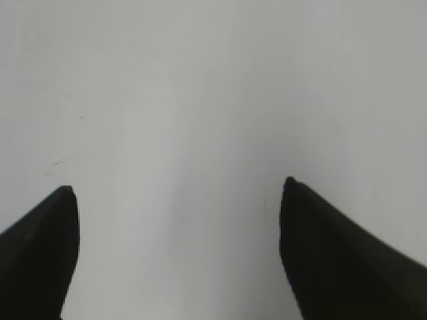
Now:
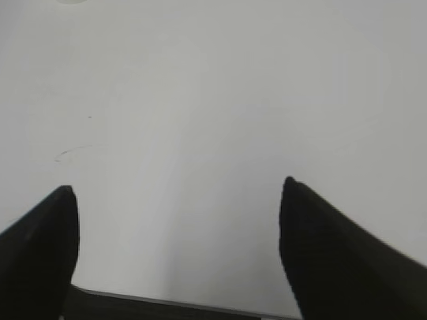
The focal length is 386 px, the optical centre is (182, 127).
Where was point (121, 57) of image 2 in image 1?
[118, 40]
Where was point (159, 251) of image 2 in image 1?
[169, 287]
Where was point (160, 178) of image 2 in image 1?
[169, 196]
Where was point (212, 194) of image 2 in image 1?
[230, 215]
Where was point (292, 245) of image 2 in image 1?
on the gripper
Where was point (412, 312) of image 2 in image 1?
on the gripper
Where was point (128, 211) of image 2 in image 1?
[133, 238]
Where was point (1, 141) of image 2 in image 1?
out of view
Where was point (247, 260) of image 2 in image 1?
[271, 297]
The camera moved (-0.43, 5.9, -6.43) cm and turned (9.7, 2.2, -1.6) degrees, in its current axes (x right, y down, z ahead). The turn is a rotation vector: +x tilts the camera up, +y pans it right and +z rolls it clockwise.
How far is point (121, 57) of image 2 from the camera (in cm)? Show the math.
Match in image 1: (118, 40)
Lens distortion: small
Without the rotation = (118, 40) rotated by (-9.7, -2.2, 1.6) degrees = (106, 104)
Parallax in y = 104 - 57 = 47 px
Pixels from centre = 104 - 127 = -23 px
Depth = (focal length · move down - pixels from centre · move ahead) / parallax = (386 · 5.9 - (-23) · (-6.43)) / 47 = (2277.4 - 147.89) / 47 = 2129.51 / 47 = 45.3 cm
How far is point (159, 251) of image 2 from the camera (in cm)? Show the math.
Match in image 1: (169, 287)
Lens distortion: small
Without the rotation = (169, 287) rotated by (-9.7, -2.2, 1.6) degrees = (146, 370)
Parallax in y = 370 - 251 = 119 px
Pixels from centre = 370 - 127 = 243 px
Depth = (focal length · move down - pixels from centre · move ahead) / parallax = (386 · 5.9 - 243 · (-6.43)) / 119 = (2277.4 - (-1562.49)) / 119 = 3839.89 / 119 = 32.3 cm
